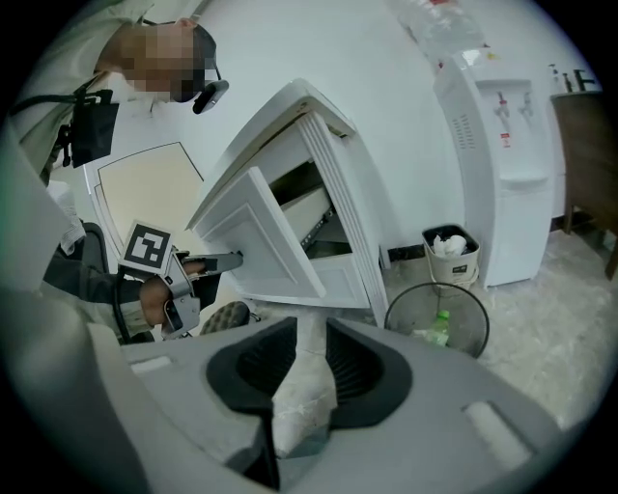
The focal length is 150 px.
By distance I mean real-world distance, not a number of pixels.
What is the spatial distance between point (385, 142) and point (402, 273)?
67.0cm

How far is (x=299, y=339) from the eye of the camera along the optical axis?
65.3 cm

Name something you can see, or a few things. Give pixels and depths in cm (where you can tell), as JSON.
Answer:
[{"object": "white water dispenser", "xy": [502, 146]}, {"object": "wire waste bin", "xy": [435, 314]}, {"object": "small lined bin", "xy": [446, 250], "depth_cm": 48.7}, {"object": "cabinet", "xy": [348, 194], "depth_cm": 31.3}]

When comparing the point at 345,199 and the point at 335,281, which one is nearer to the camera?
the point at 345,199

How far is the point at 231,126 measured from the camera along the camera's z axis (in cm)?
77.1

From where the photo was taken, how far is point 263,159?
0.34 m

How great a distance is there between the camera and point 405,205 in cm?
63.6

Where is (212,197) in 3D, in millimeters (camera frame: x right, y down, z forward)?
(-387, -193, 498)

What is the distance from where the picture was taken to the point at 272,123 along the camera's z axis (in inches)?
9.58

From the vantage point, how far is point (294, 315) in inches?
32.12

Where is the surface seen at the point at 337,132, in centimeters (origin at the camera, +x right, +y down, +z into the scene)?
(9.7, -41.5, 45.1)

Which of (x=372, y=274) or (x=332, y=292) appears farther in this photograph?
(x=332, y=292)

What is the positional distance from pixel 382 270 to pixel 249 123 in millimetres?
914

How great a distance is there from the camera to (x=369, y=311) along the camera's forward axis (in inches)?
24.31

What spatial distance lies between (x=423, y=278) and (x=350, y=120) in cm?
84.4

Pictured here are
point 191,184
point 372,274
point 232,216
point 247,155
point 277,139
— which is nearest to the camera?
point 232,216

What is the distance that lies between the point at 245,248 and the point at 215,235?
85 millimetres

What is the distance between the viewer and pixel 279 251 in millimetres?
212
